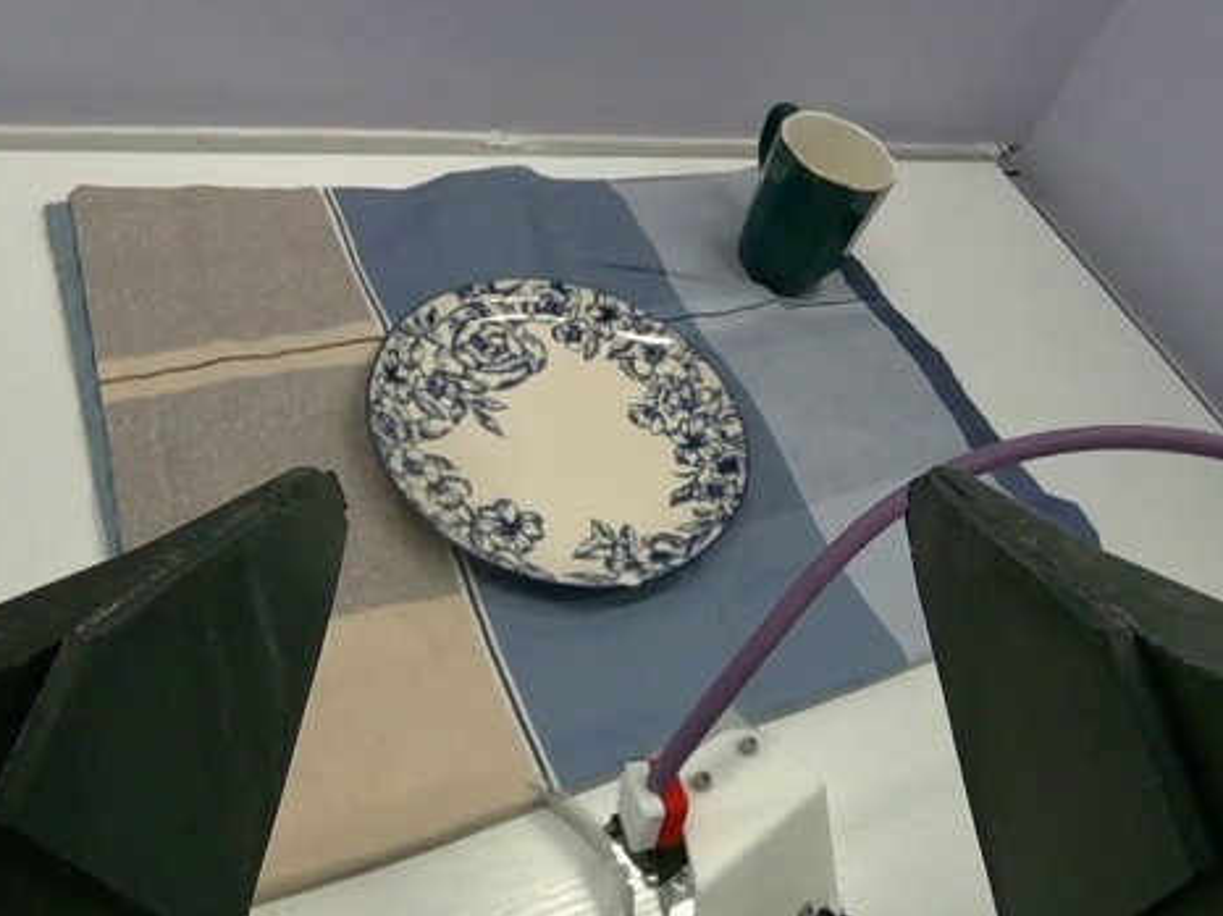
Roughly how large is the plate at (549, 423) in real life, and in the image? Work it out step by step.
Actual span ≈ 21.1 cm
Edges: (375, 371), (741, 493)
Span in the image = √((741 - 375)² + (493 - 371)²) = 386 px
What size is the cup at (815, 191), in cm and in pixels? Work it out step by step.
Actual span ≈ 12.4 cm
Edges: (782, 292), (839, 120)
Span in the image = √((839 - 782)² + (292 - 120)²) = 181 px
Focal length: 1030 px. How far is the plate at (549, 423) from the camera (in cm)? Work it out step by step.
Distance = focal length · actual span / span in the image = 1030 · 21.1 / 386 = 56.3 cm
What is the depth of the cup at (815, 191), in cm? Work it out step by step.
Distance = focal length · actual span / span in the image = 1030 · 12.4 / 181 = 70.6 cm
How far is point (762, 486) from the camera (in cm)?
60.1
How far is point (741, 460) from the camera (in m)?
0.589
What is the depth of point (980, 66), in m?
0.922
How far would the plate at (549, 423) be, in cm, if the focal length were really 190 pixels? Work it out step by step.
Distance = focal length · actual span / span in the image = 190 · 21.1 / 386 = 10.4 cm
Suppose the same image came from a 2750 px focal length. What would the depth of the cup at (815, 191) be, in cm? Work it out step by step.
Distance = focal length · actual span / span in the image = 2750 · 12.4 / 181 = 188.4 cm
